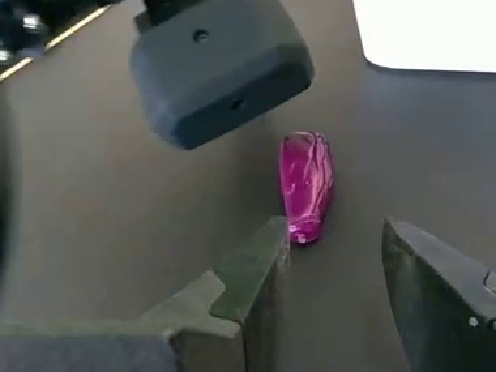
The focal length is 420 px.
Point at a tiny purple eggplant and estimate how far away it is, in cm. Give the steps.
Position in the image: (308, 187)
Opposite edges: (281, 188), (332, 188)
Span in pixels = 332 − 281 = 51 px
Physical span ≈ 2.0 cm
Distance from the camera = focal length × physical span / span in pixels = 420 × 2.0 / 51 = 16.5 cm
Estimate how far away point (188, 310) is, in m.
0.062
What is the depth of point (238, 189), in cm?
18.8
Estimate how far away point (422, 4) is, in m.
0.212
